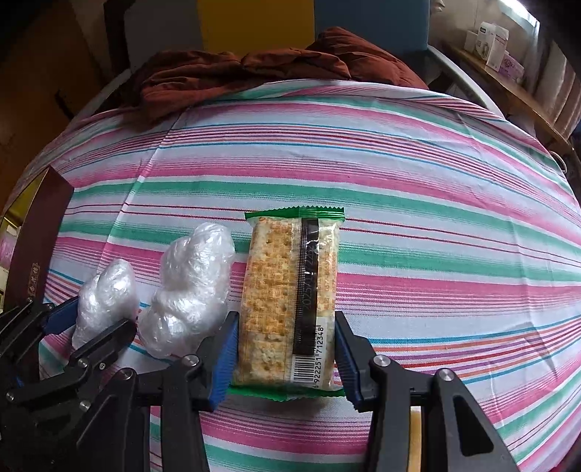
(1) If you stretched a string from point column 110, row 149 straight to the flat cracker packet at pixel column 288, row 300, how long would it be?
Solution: 12.0in
